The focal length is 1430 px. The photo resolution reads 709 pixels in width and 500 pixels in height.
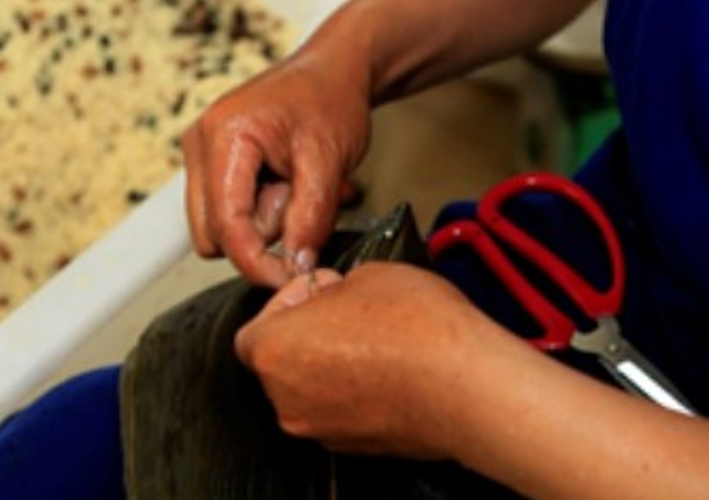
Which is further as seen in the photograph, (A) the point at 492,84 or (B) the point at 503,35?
(A) the point at 492,84

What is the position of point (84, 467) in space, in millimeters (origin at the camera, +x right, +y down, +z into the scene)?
(-165, 132, 864)

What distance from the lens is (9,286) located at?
135 cm

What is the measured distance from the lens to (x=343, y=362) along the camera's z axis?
0.75m

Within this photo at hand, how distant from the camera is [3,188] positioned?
4.68 ft

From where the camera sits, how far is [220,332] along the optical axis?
0.90 m

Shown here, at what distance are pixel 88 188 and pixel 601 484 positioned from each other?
87 centimetres

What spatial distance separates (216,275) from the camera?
115 centimetres

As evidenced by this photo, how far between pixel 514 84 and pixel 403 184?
234mm

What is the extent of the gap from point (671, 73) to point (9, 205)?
2.63ft

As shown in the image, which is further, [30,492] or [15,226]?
[15,226]

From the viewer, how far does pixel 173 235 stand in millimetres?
1078

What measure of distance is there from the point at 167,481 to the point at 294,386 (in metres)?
0.10

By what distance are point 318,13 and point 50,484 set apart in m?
0.54

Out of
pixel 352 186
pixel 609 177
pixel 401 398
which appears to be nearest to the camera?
pixel 401 398

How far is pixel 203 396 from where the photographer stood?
2.84 feet

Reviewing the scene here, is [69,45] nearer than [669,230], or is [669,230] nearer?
[669,230]

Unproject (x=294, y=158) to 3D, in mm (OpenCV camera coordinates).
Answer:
(-39, -60, 938)

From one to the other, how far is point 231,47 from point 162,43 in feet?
0.25

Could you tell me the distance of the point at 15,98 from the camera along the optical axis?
4.88 ft

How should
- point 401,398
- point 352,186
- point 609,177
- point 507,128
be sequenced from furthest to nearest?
point 507,128 → point 352,186 → point 609,177 → point 401,398

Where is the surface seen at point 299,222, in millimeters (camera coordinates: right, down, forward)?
(-36, -18, 921)

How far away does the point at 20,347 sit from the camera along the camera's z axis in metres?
1.00
